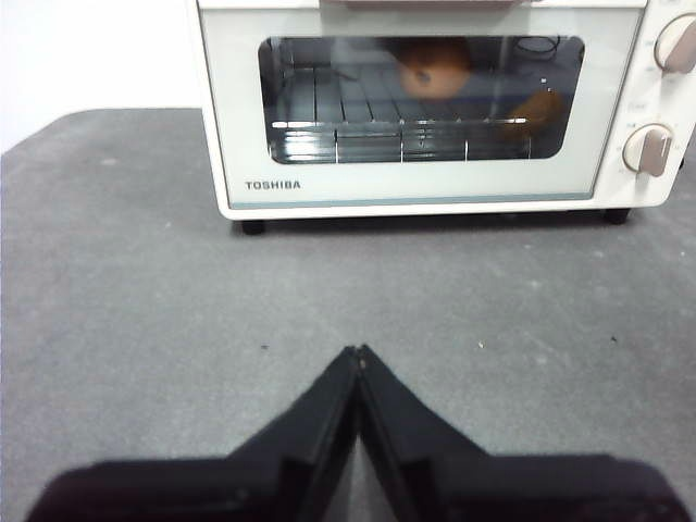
How far left or right, up or down, and forward or back must the fingertips move to reach the oven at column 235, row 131? (in cm) Count right and up and forward as positive.
[-8.8, 3.4, 26.3]
